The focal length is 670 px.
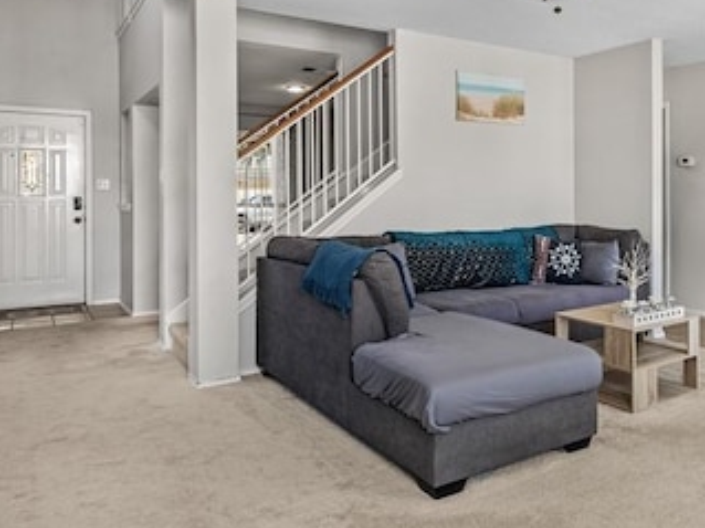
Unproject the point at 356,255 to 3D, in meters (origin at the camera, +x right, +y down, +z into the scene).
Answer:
(0.04, -0.05, 3.33)

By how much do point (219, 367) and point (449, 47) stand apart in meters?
3.05

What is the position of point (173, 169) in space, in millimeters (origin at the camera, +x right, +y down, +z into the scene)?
(-1313, -742, 5526)

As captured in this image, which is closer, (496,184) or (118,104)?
(496,184)

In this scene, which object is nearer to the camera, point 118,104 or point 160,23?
point 160,23

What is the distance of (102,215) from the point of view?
26.1ft

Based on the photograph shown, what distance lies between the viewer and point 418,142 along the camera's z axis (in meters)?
5.39

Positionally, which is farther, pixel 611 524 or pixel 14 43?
pixel 14 43

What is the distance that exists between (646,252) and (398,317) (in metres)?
2.78

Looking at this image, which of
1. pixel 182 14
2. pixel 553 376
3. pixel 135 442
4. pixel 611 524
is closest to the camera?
pixel 611 524

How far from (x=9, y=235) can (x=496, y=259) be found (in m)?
5.23

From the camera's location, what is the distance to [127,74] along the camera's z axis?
745 centimetres

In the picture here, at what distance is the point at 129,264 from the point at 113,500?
4774 mm

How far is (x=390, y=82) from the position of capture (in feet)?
17.6

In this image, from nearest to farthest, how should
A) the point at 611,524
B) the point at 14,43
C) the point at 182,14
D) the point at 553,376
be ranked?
the point at 611,524 < the point at 553,376 < the point at 182,14 < the point at 14,43

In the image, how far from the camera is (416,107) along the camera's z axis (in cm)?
537

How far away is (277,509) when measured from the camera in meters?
2.72

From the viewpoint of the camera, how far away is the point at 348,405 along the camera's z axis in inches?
133

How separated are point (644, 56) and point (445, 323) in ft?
10.8

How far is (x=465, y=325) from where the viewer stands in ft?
11.4

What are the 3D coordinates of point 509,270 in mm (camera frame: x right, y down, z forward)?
(1211, 52, 5037)

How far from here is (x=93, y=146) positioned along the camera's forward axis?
786 centimetres

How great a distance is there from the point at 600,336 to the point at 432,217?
168 cm
